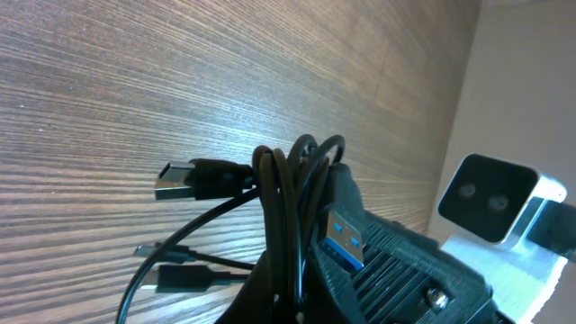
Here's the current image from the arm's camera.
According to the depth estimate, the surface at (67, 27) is 16.8 centimetres from the camera.
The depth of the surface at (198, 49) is 22.9 centimetres.
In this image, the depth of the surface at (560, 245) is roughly 13.8 centimetres.
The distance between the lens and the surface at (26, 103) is 16.2 centimetres.
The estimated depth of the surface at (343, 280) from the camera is 11.0 centimetres.
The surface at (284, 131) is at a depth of 31.9 centimetres.
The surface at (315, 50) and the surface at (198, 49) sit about 14.7 centimetres from each other.
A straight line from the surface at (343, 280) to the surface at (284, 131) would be 22.5 centimetres long.
